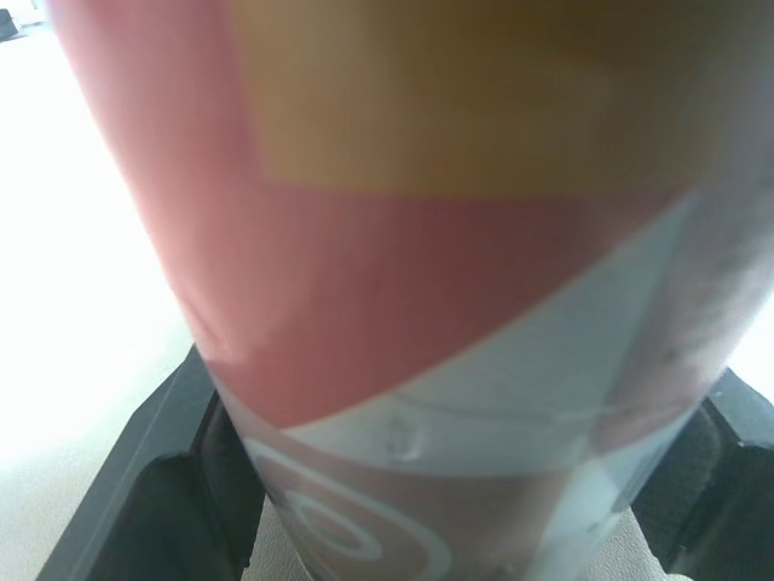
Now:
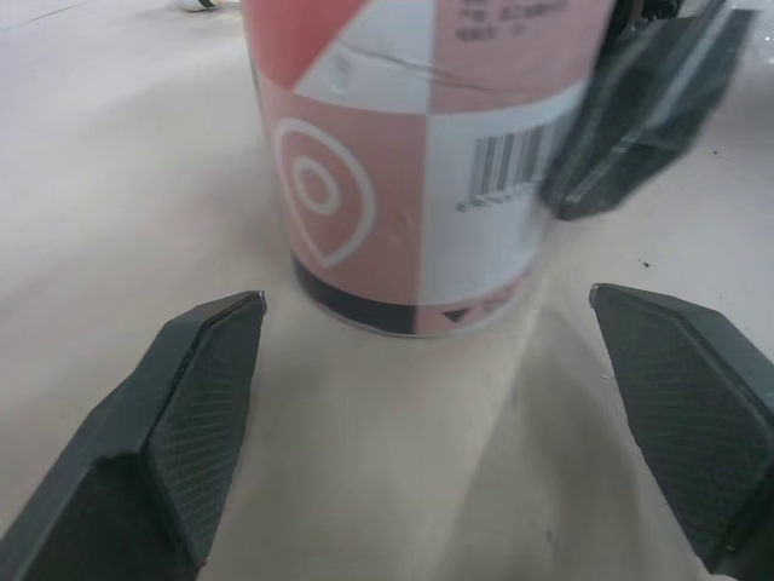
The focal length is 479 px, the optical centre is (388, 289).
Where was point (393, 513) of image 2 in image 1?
out of view
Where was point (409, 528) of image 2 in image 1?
out of view
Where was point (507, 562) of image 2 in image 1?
out of view
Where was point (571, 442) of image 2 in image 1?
out of view
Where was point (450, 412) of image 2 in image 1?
out of view
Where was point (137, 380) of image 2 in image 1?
on the gripper
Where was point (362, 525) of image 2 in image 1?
out of view
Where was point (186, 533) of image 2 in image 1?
on the gripper
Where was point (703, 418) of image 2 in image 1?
on the gripper
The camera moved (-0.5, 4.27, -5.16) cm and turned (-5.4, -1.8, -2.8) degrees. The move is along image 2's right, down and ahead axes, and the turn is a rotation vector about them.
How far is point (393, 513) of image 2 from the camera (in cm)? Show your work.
Match in image 1: out of view, so can't triangulate
Depth by eye ≈ 8.9 cm
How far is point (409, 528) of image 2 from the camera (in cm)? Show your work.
Match in image 1: out of view, so can't triangulate
Depth by eye ≈ 8.7 cm
